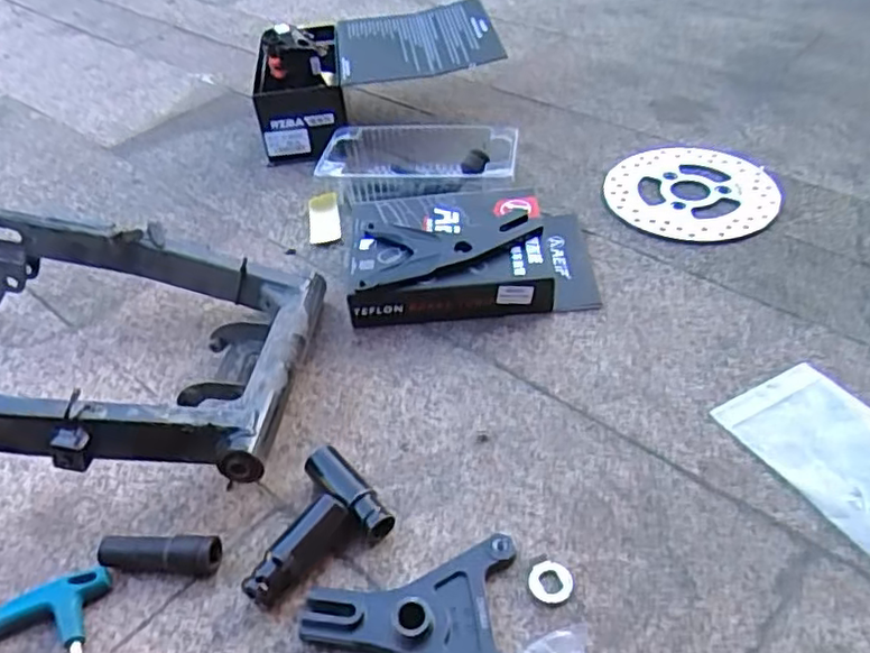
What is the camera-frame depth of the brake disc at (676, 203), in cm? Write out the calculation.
Edge pixels: (602, 185), (781, 205)
Actual size parallel to the image plane ≈ 19.0 cm
Size in the image = √((781 − 602)² + (205 − 185)²) = 180 px
Focal length ≈ 720 px
Depth = focal length × actual size / size in the image = 720 × 19.0 / 180 = 76.0 cm
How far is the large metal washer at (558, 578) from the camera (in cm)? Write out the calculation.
Edge pixels: (527, 582), (574, 582)
Actual size parallel to the image plane ≈ 3.0 cm
Size in the image = 574 − 527 = 47 px
Depth = focal length × actual size / size in the image = 720 × 3.0 / 47 = 46.0 cm
